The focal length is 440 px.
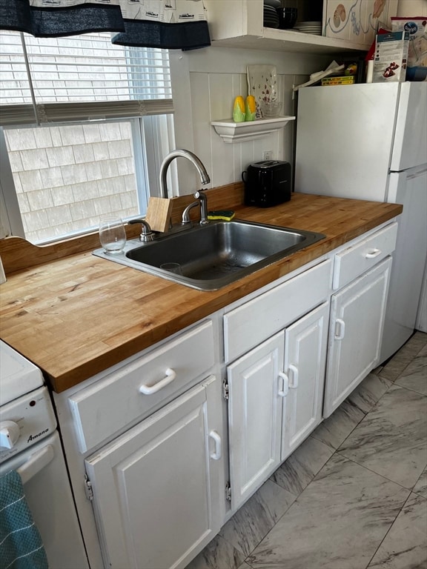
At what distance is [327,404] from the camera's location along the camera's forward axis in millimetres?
1871

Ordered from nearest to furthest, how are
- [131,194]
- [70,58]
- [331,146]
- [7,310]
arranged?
[7,310]
[70,58]
[131,194]
[331,146]

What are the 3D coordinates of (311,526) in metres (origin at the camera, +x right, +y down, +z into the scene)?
(0.35, 0.86, 1.55)

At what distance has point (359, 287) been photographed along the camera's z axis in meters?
1.83

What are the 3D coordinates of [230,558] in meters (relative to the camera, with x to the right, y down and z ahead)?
(0.06, 0.91, 1.45)

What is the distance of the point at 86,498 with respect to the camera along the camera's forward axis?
96 centimetres

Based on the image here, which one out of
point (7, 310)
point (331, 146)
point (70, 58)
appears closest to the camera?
point (7, 310)

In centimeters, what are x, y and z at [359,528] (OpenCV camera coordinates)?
(52, 86, 154)

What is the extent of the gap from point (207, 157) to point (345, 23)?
891 millimetres

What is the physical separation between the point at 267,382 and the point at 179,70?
1.21 metres

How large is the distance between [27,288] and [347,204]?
1.46 metres

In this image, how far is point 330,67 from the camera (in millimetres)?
2217

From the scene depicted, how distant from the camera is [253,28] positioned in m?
1.56

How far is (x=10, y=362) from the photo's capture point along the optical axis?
0.85 m

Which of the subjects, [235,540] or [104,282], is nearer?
[104,282]

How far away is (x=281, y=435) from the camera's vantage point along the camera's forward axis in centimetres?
160

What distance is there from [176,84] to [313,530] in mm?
1714

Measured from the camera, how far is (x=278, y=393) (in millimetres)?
1495

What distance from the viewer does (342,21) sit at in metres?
1.97

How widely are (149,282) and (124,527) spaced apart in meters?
0.62

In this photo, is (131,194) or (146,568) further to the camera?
(131,194)

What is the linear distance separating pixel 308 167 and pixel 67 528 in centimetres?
198
